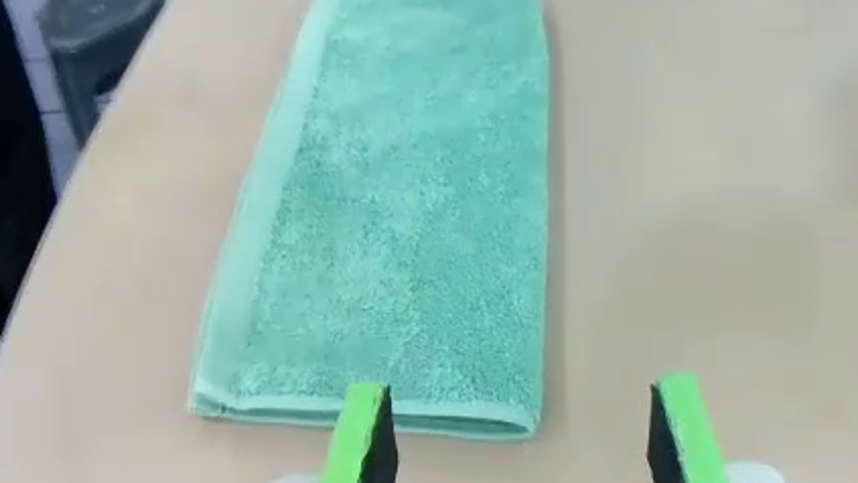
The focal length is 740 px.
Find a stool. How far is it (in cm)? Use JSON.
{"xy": [92, 23], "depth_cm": 126.8}
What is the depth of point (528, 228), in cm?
39.4
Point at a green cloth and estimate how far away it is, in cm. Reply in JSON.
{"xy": [382, 260], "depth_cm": 38.3}
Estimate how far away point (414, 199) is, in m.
0.406
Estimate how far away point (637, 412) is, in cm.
34.0
